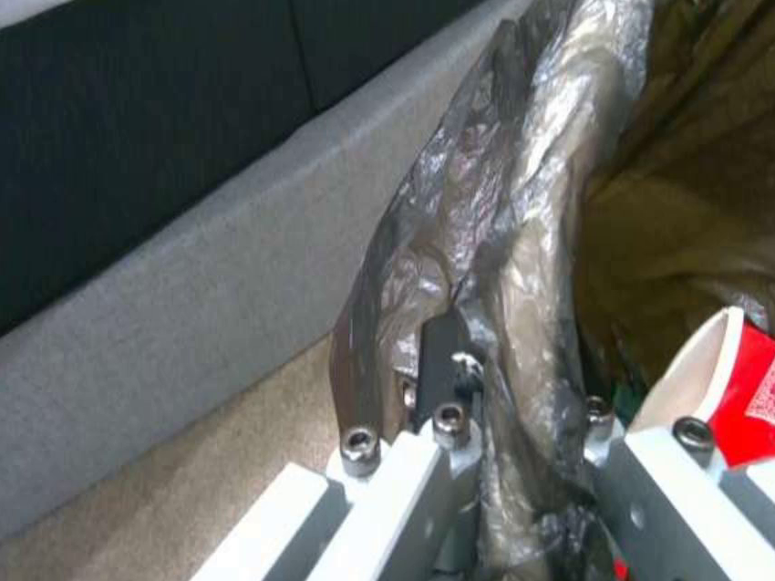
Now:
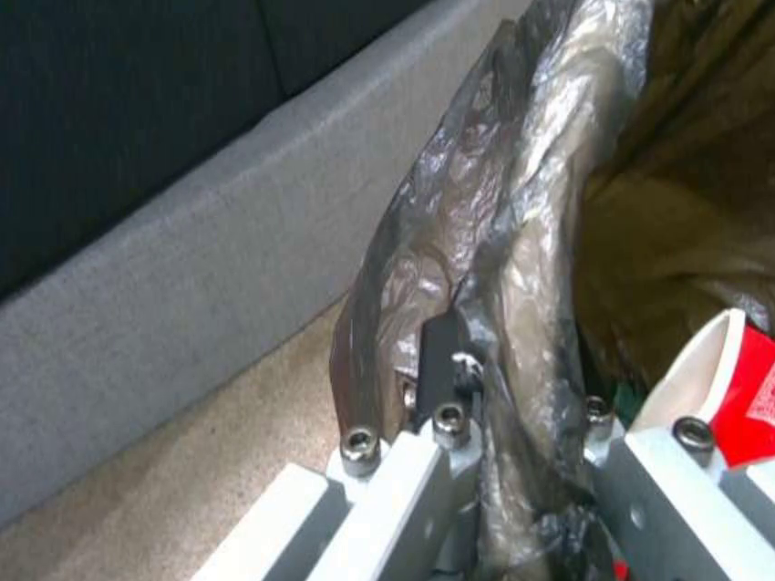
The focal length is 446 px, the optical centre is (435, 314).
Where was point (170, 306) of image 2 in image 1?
[203, 311]
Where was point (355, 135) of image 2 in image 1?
[381, 149]
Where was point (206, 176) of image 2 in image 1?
[241, 187]
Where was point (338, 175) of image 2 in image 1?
[364, 187]
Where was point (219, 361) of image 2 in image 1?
[246, 365]
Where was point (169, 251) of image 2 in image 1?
[204, 258]
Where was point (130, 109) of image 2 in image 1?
[174, 124]
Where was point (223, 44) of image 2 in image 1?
[260, 62]
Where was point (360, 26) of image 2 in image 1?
[388, 44]
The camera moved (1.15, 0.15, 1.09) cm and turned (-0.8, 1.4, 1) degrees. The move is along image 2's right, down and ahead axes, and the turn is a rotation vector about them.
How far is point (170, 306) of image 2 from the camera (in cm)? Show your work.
Match in image 1: (203, 311)
Lens distortion: small
Corrected for the turn = (203, 311) rotated by (0.8, -1.4, -1) degrees = (189, 309)
Parallax in x = 189 - 170 = 19 px
Pixels from centre = 189 - 435 = -246 px
Depth = (focal length * move right - pixels from centre * move ahead) / parallax = (446 * 1.15 - (-246) * 1.09) / 19 = (512.9 - (-268.14)) / 19 = 781.04 / 19 = 41.1 cm
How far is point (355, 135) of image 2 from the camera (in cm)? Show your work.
Match in image 1: (381, 149)
Lens distortion: small, but non-square pixels can throw off triangulation
Depth by eye ≈ 45.7 cm
